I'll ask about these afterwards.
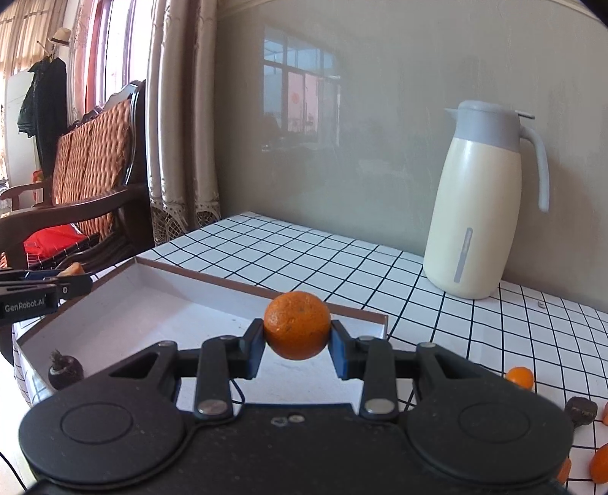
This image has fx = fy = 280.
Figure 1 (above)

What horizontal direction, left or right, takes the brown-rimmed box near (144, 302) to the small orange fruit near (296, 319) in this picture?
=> Right.
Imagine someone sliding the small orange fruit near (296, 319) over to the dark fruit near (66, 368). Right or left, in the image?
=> Left.
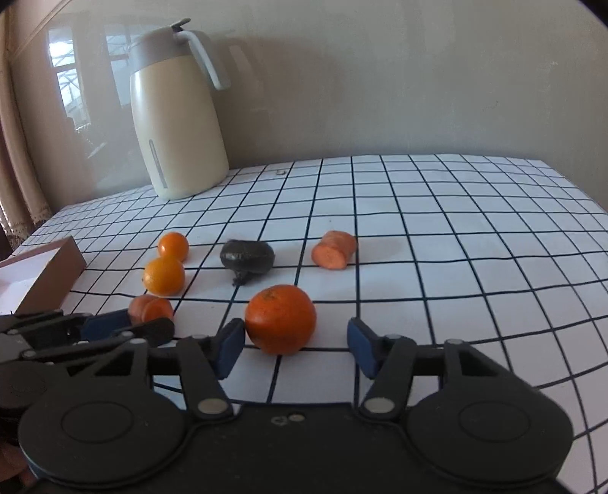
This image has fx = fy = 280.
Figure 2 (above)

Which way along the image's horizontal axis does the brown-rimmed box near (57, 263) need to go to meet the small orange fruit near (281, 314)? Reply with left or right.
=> Right.
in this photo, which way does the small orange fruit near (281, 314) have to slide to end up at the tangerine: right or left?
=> Left.
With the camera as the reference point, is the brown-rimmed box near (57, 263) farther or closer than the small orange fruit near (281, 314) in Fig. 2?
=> Farther.
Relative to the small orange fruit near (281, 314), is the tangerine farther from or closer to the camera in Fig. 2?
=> Farther.
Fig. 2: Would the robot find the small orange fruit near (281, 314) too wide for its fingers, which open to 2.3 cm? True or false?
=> True.
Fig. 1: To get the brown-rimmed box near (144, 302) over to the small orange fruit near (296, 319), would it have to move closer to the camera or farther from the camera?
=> Closer.
